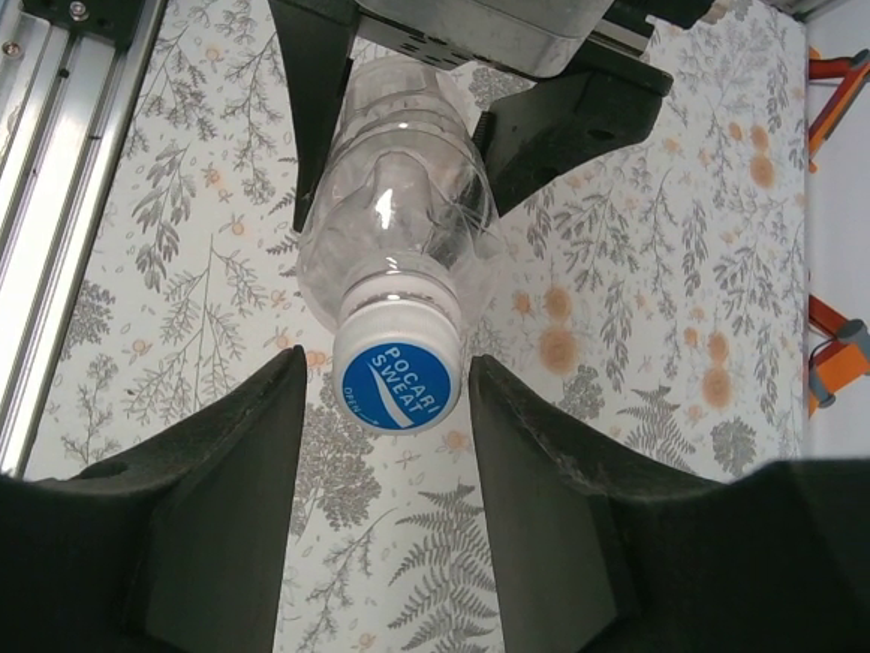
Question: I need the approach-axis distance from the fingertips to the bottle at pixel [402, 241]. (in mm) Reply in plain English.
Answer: The gripper's remaining advance to be level with the bottle at pixel [402, 241] is 29 millimeters.

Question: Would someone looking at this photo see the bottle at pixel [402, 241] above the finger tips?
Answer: Yes.

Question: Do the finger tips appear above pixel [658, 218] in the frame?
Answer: No.

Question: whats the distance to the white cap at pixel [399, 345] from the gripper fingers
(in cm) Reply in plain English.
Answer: The white cap at pixel [399, 345] sits 2.4 centimeters from the gripper's fingertips.

